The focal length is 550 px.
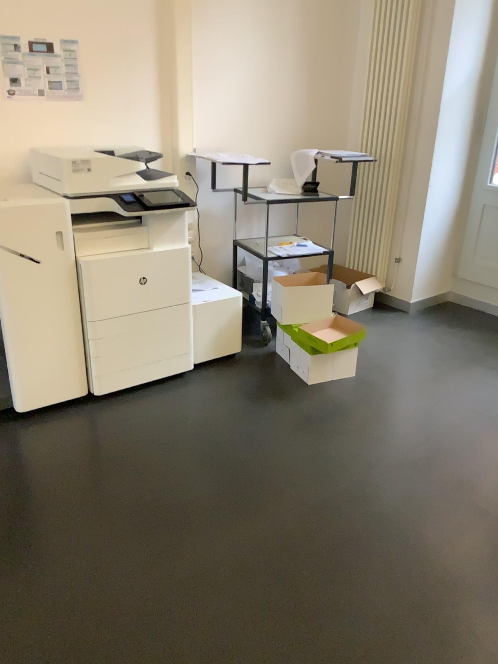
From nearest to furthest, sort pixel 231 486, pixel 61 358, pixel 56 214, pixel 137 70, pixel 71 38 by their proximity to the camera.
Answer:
1. pixel 231 486
2. pixel 56 214
3. pixel 61 358
4. pixel 71 38
5. pixel 137 70

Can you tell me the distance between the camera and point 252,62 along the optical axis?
3.59 m

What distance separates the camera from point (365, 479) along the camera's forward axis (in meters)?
2.32

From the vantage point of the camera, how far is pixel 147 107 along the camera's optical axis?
3.28 m

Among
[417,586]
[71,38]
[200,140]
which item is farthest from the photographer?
[200,140]

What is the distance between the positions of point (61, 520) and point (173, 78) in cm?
251

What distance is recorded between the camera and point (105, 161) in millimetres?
2743

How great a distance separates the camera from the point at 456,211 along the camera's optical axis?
4188 millimetres

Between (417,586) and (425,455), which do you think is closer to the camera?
(417,586)

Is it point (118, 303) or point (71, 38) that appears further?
point (71, 38)

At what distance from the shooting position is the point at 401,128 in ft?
12.4

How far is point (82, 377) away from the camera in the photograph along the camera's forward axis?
9.08 feet

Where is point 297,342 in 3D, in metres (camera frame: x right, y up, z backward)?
(0.27, -0.06, -3.11)

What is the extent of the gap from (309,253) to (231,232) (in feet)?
2.17

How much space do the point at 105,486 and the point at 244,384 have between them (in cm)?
107

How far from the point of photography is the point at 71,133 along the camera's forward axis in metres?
3.06

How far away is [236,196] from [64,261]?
159 cm

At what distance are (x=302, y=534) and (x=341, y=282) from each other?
2.51m

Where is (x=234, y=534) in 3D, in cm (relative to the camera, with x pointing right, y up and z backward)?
(-5, -73, -201)

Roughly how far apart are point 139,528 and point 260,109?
112 inches

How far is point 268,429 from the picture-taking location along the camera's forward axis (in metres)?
2.67

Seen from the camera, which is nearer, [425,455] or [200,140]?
[425,455]

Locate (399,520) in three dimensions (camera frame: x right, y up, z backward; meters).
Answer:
(0.56, -0.71, -2.09)
